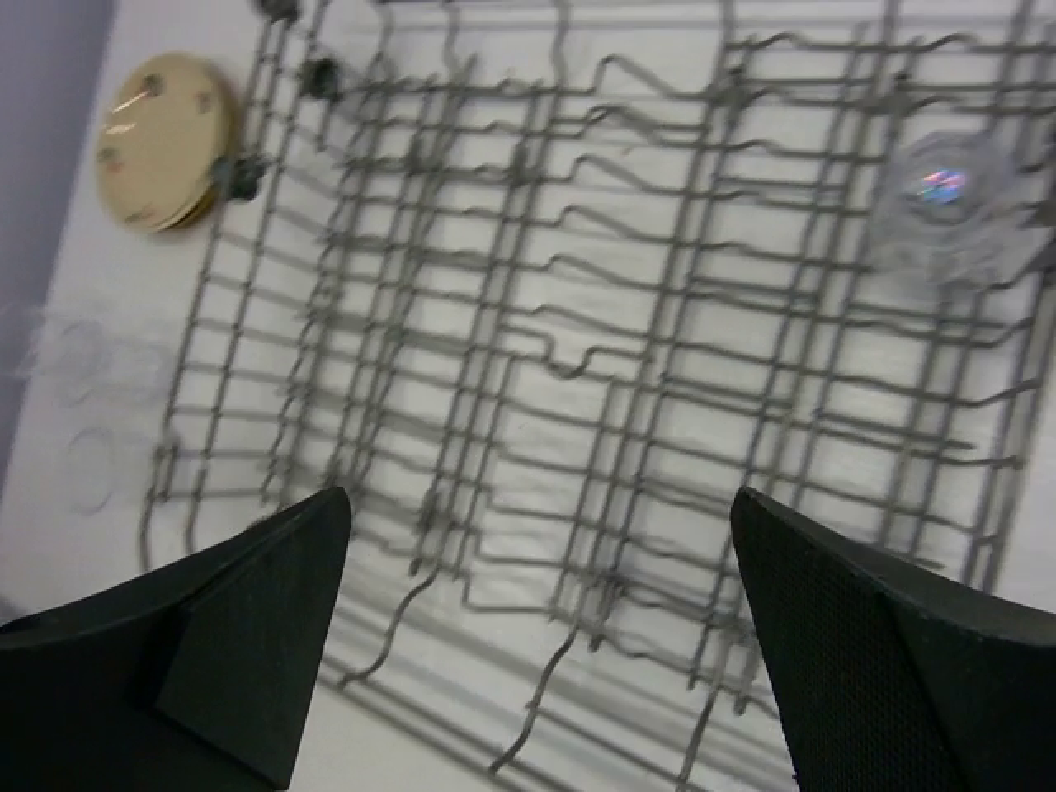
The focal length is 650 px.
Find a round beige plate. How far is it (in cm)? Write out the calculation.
Pixel: (167, 131)
Edges: (129, 225), (196, 58)
Size in the image = √((196 − 129)² + (225 − 58)²) = 180 px
Real size ≈ 15.3 cm
Distance = focal length × real size / size in the image = 650 × 15.3 / 180 = 55.2 cm
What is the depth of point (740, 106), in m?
0.37
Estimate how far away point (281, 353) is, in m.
0.50
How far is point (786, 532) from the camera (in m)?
0.11
